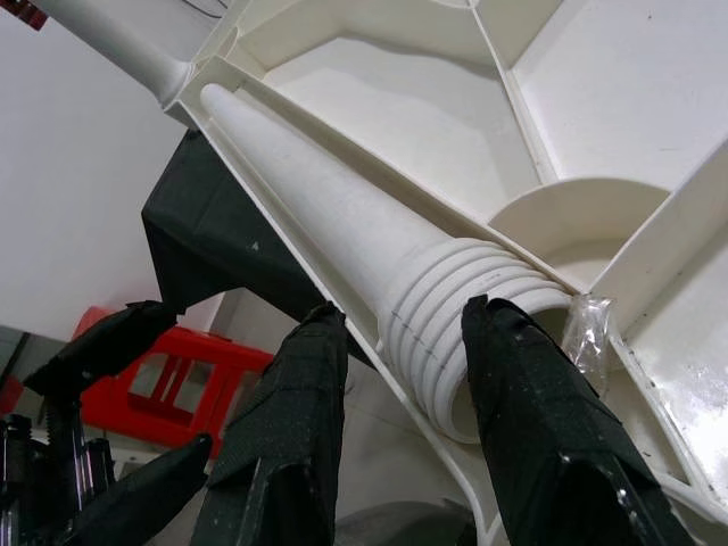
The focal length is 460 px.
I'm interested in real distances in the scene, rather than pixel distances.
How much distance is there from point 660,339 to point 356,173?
0.367 ft

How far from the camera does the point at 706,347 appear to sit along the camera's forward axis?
0.103 m

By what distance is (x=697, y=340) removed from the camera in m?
0.104

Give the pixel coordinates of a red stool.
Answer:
(195, 377)

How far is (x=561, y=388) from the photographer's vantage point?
68mm

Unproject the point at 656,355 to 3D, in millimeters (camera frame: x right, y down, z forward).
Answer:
(68, 20, 106)

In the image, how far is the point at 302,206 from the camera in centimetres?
17.8

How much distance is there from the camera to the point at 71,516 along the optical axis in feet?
0.712

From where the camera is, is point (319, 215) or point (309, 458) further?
point (319, 215)

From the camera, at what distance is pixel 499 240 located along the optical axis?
118mm

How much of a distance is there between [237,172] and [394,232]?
12.9cm

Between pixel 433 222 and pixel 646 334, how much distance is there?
0.065m

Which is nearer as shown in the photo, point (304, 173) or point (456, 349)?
point (456, 349)

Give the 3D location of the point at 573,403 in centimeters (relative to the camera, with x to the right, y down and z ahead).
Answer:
(3.0, 1.9, 6.6)

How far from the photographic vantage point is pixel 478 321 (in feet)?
0.290

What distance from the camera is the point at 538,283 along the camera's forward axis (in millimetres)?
103

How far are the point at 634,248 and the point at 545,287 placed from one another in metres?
0.021

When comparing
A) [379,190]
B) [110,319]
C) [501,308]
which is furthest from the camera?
[110,319]
